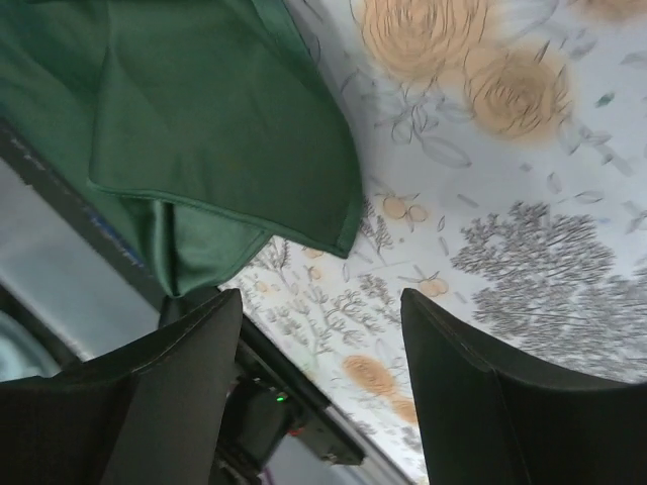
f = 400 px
Question: What's the distance from my viewpoint to pixel column 94, row 304?
a: 50 cm
b: 93 cm
c: 173 cm
Answer: a

Question: For the log: distance between pixel column 265, row 103 and pixel column 411, row 434?
a: 67 cm
b: 25 cm
c: 41 cm
Answer: b

Question: Find the depth of pixel column 122, row 172.
a: 11 cm
b: 24 cm
c: 3 cm
d: 6 cm
Answer: b

Question: Estimate how far from the lens pixel column 275, row 305 is.
a: 28 cm
b: 57 cm
Answer: a

Question: Camera-to-pixel column 168, row 350 range?
a: 4 cm
b: 9 cm
c: 17 cm
Answer: b

Question: How far does the camera sit from pixel column 265, row 103?
a: 39 cm
b: 84 cm
c: 18 cm
Answer: c

